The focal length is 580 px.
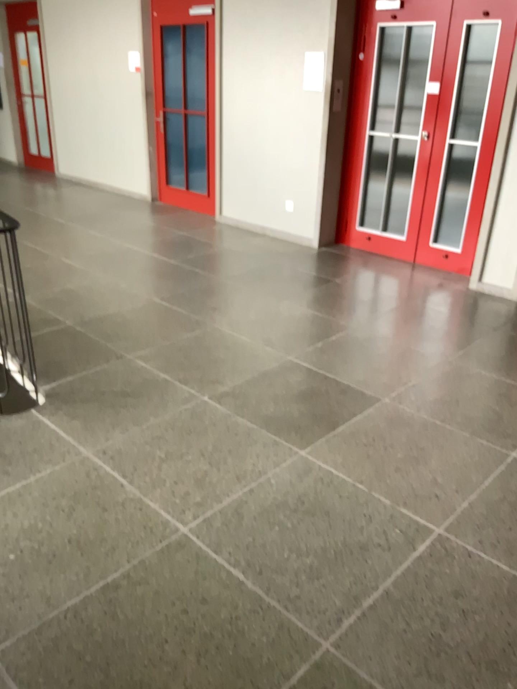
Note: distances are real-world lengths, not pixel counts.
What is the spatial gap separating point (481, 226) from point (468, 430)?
2365 millimetres

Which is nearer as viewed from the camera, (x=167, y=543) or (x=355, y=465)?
(x=167, y=543)

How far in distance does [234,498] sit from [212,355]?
1260 millimetres

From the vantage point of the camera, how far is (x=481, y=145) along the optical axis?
454 cm

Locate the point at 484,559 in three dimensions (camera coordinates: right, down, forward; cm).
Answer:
(81, 79, 206)

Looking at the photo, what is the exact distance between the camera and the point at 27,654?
66.2 inches

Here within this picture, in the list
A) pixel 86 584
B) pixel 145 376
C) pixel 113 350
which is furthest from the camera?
pixel 113 350

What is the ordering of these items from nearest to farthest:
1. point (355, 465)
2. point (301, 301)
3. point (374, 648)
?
point (374, 648), point (355, 465), point (301, 301)

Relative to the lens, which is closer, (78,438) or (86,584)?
(86,584)

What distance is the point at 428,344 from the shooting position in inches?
146

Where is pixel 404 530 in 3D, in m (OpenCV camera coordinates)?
(0.55, 0.73, 2.19)

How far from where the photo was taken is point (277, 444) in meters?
2.68

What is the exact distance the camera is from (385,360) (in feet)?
11.4

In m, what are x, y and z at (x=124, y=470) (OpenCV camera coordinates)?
(-0.57, 0.57, 2.47)

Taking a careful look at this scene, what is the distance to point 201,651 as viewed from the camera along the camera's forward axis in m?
1.71

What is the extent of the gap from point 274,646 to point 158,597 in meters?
0.41

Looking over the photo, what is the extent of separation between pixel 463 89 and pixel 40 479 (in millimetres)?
4386

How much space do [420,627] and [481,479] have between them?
2.86 ft

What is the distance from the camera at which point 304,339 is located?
146 inches

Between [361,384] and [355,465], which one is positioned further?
[361,384]

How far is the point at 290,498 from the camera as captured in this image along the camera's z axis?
235 cm

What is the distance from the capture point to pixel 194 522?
7.24 ft

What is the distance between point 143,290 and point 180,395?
63.1 inches
